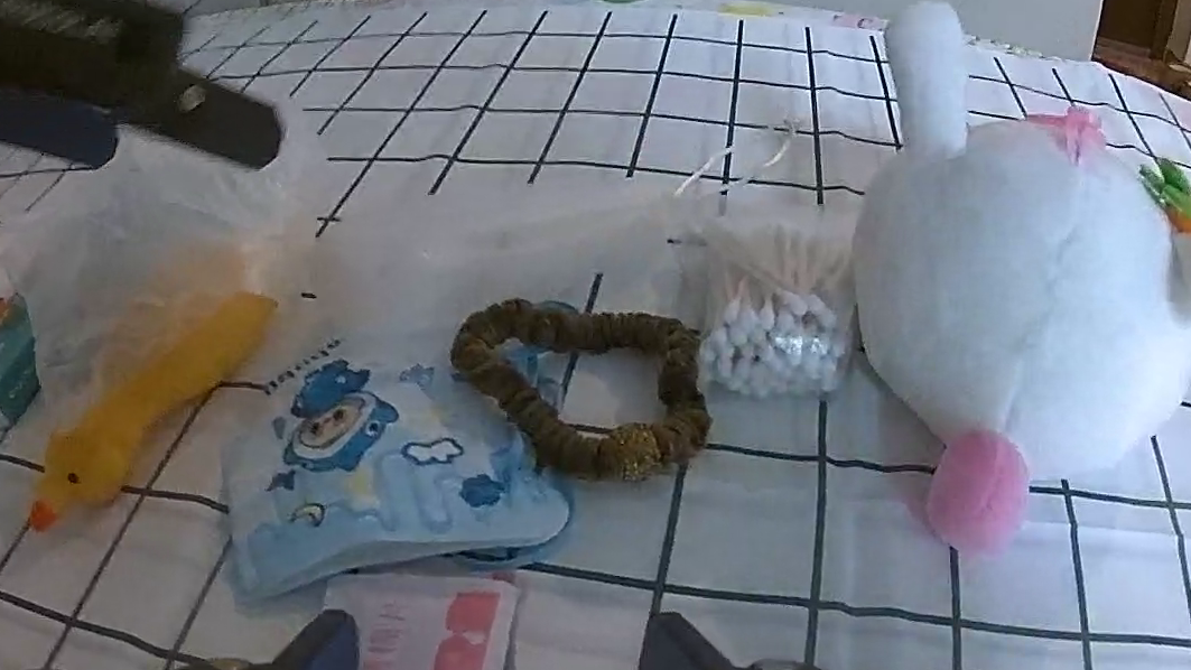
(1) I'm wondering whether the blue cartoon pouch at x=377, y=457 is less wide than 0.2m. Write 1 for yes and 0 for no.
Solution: 1
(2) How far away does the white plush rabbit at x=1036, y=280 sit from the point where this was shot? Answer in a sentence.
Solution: The white plush rabbit at x=1036, y=280 has a depth from the camera of 0.166m.
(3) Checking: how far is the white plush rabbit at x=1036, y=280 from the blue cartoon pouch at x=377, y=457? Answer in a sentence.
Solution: Measured point to point, the white plush rabbit at x=1036, y=280 and the blue cartoon pouch at x=377, y=457 are 0.176m apart.
